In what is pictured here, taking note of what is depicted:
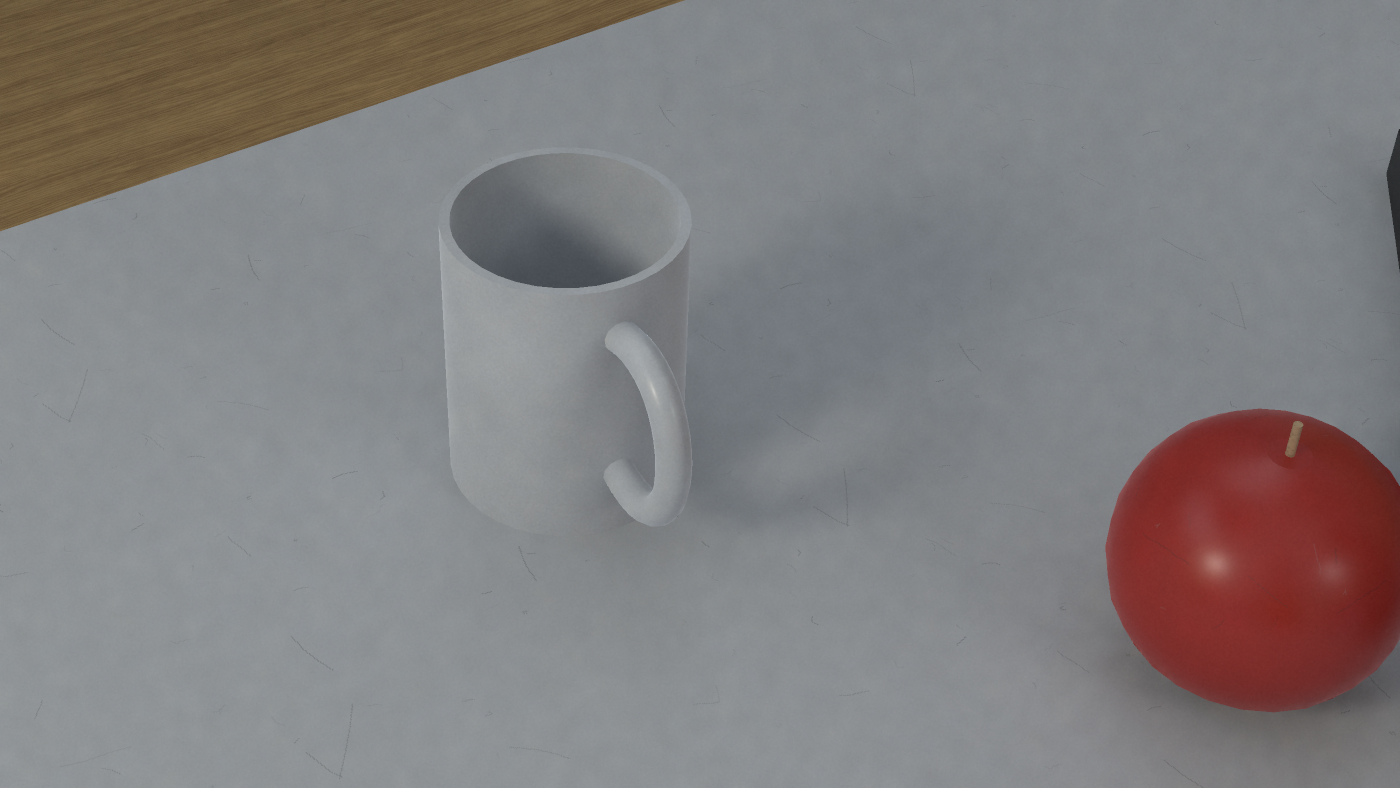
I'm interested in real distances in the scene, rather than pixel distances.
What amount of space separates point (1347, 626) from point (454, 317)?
0.824 feet

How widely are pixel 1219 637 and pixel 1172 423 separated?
0.143 meters

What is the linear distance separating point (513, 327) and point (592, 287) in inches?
0.99

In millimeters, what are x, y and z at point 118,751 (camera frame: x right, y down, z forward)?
(-152, 93, 577)

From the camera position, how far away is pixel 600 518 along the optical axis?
64.3cm

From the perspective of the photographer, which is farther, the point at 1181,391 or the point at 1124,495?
the point at 1181,391

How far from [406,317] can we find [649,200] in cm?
12.0

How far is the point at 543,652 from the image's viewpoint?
609 mm

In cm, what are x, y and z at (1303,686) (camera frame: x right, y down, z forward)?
(15.4, 7.5, 56.6)

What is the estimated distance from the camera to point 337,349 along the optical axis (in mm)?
707

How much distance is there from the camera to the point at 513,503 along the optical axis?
2.100ft

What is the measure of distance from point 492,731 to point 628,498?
0.078 metres

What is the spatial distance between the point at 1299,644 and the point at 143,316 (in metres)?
0.378

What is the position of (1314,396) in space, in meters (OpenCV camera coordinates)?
(0.196, 0.001, 0.706)

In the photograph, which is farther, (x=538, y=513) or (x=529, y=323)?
(x=538, y=513)

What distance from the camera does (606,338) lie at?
599 mm

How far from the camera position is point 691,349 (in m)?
0.713

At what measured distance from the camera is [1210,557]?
0.558 m

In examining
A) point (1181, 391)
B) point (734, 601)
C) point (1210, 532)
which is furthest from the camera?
point (1181, 391)

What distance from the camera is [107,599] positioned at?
619 mm

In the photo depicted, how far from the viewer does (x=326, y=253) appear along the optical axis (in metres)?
0.745

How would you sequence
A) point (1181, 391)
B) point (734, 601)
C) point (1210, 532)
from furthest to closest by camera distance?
point (1181, 391) > point (734, 601) > point (1210, 532)
